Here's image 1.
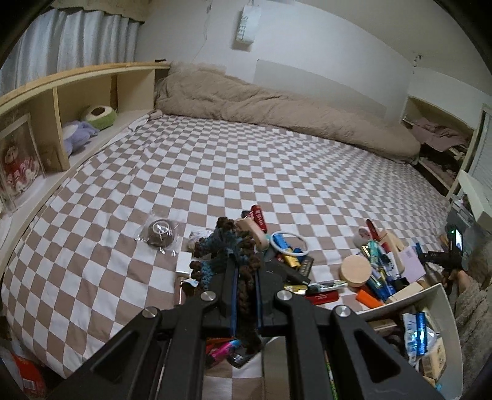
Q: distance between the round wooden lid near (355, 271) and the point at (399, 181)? 858 millimeters
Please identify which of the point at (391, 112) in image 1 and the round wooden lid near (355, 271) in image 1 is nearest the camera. the round wooden lid near (355, 271) in image 1
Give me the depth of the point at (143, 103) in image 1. 825 millimeters
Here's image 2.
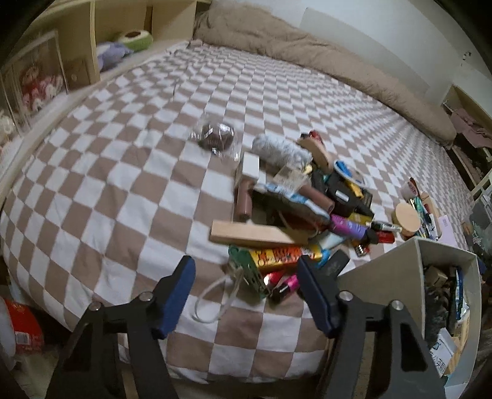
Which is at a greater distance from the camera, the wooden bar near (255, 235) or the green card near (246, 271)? the wooden bar
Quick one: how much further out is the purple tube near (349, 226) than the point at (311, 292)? 127 millimeters
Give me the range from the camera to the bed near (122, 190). 182 millimeters
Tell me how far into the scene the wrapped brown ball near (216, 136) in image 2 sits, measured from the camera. 235 millimeters
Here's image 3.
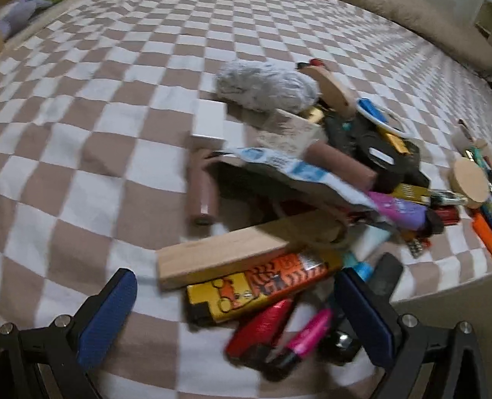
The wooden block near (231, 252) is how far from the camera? 110 millimeters
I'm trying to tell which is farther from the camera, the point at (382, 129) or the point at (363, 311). the point at (382, 129)
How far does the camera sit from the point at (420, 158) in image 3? 217 millimeters
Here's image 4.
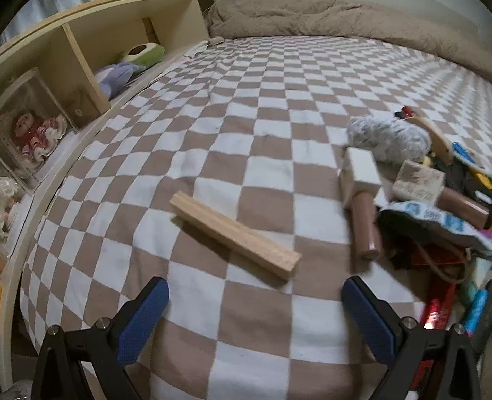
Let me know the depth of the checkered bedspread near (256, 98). 282 millimeters
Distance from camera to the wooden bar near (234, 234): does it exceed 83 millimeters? yes
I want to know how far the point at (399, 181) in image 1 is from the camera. 779 millimeters
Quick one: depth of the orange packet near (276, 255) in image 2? 170 millimeters
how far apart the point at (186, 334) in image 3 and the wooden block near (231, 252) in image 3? 46 millimeters
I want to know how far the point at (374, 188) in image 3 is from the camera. 156 millimeters
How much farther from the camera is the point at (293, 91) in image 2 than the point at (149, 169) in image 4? 297 millimeters
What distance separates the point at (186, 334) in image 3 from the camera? 97 millimeters
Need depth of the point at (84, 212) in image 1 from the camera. 293 millimeters
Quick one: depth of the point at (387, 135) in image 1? 979 millimeters
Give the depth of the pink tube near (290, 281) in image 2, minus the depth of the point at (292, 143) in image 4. -40 millimeters
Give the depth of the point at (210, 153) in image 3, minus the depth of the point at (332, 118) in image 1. -831 millimeters
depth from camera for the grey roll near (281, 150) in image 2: 239 millimeters
